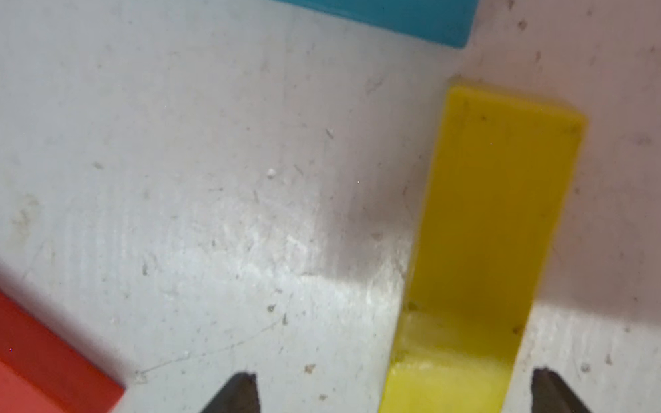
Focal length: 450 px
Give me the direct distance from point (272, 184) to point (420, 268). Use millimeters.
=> 43 mm
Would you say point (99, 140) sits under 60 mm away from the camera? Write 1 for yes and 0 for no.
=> 0
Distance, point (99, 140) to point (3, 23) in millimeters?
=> 35 mm
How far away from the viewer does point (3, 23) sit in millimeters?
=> 123 mm
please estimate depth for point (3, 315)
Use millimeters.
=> 154 mm
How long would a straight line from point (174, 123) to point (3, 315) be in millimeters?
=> 81 mm
